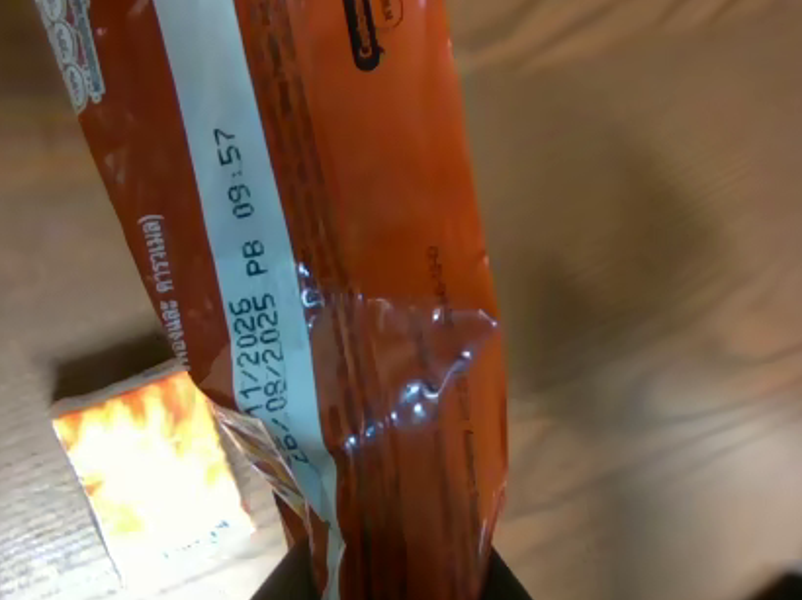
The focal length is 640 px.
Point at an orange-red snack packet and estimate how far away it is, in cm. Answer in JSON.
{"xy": [268, 104], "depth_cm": 6.9}
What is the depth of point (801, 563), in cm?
47.6
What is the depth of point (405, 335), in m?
0.073
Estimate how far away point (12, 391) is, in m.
0.232
